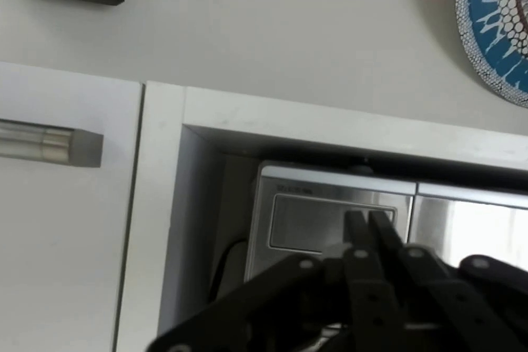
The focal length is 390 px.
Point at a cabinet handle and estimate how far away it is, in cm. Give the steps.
Location: (20, 141)
Edge pixels: (23, 159), (28, 123)
Span in pixels = √((28 - 23)² + (159 - 123)²) = 36 px
Physical span ≈ 1.5 cm
Depth = focal length · physical span / span in pixels = 390 · 1.5 / 36 = 16.2 cm
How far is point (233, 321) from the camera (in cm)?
9.3
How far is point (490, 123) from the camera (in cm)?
60.6
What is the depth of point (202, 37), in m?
0.55
